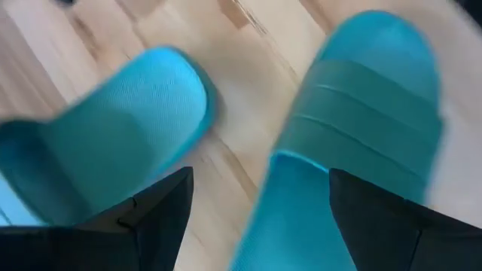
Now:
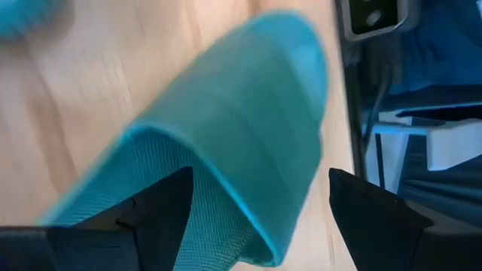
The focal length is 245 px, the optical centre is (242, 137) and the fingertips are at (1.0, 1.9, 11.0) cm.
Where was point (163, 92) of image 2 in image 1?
[283, 128]
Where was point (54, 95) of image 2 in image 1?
[232, 151]
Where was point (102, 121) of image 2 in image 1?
[259, 157]
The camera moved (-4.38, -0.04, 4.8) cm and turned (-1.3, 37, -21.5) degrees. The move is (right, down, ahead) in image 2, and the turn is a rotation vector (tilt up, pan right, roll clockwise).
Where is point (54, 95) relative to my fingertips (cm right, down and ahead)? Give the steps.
Same point in image 1: (232, 151)
Lens distortion: small, but the point shifts too little to triangulate reliably
Depth ≈ 11.7 cm
Right of the camera ≈ -9.1 cm
Down from the camera ≈ -2.1 cm
Offset = (right, down, depth) - fingertips = (-9.1, -2.1, 11.7) - (1.0, 1.9, 11.0) = (-10.1, -4.0, 0.7) cm
Is that point where the fingertips would close? no
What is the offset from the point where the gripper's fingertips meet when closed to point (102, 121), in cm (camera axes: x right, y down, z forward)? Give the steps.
Same point in image 1: (259, 157)
Lens distortion: small, but the point shifts too little to triangulate reliably
Depth ≈ 12.9 cm
Right of the camera = (x - centre x) · depth / focal length = (102 - 242) · 12.9 / 245 = -7.4 cm
Down from the camera = (y - centre y) · depth / focal length = (121 - 137) · 12.9 / 245 = -0.8 cm
Offset = (right, down, depth) - fingertips = (-7.4, -0.8, 12.9) - (1.0, 1.9, 11.0) = (-8.4, -2.7, 1.9) cm
Is that point where the fingertips would close? no
